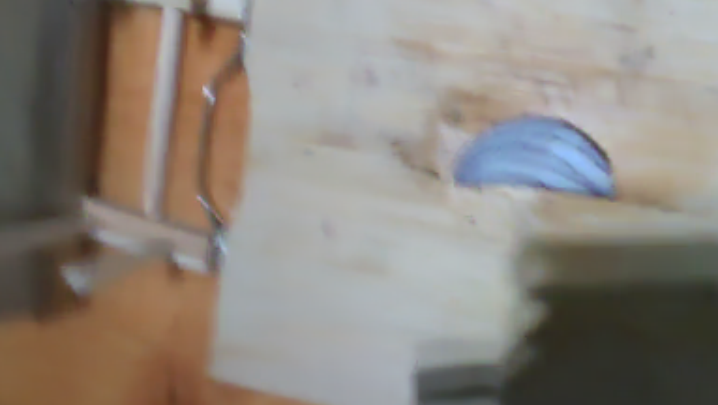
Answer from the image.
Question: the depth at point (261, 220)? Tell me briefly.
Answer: The distance between the lens and point (261, 220) is 0.430 meters.

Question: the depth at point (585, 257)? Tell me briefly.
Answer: The distance between the lens and point (585, 257) is 0.399 meters.

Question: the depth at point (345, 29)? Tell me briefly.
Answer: The distance between the lens and point (345, 29) is 0.408 meters.

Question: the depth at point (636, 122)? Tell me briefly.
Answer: The distance between the lens and point (636, 122) is 0.387 meters.

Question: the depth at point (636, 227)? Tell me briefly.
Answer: The distance between the lens and point (636, 227) is 0.392 meters.

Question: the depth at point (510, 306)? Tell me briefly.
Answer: The distance between the lens and point (510, 306) is 0.409 meters.

